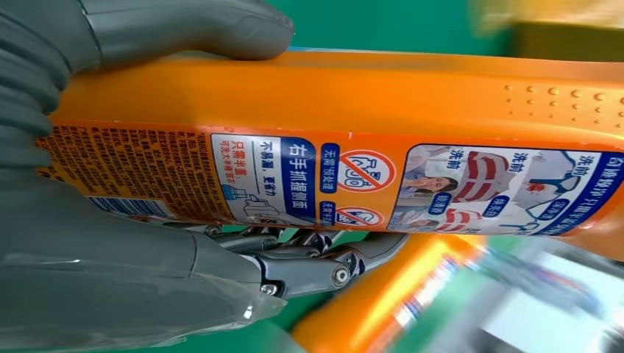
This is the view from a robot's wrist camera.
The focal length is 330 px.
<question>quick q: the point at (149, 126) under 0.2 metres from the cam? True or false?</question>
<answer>True.</answer>
